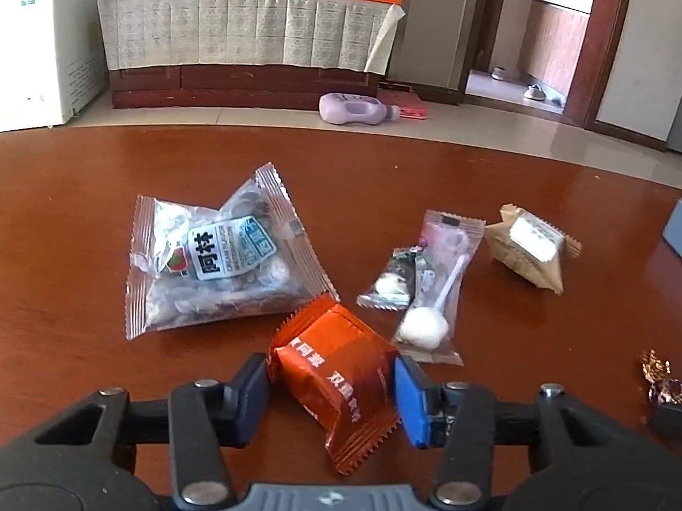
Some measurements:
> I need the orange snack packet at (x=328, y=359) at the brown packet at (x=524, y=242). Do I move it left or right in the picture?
Right.
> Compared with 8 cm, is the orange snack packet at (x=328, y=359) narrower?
Yes.
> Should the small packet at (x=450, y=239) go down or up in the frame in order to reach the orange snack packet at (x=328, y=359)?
Down.
